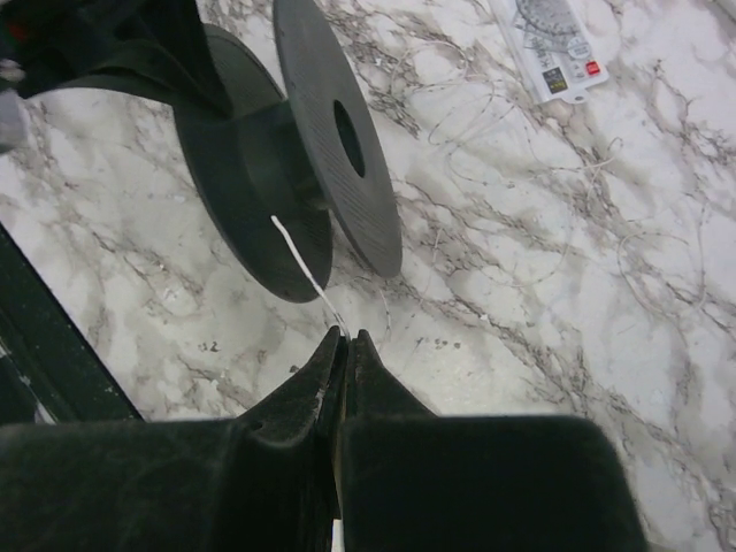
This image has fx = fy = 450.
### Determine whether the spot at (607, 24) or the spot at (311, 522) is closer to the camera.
spot at (311, 522)

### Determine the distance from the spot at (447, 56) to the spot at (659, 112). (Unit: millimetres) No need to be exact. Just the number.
223

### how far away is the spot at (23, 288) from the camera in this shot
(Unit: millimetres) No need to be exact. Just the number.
439

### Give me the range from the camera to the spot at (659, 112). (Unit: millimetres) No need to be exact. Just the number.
455

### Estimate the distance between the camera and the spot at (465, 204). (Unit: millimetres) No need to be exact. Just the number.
445

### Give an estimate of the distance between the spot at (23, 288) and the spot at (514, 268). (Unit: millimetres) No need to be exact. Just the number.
483

